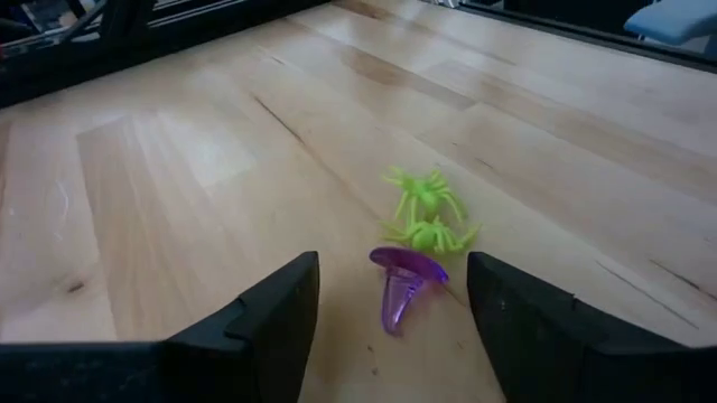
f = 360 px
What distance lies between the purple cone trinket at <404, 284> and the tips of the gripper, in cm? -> Roughly 0.6 centimetres
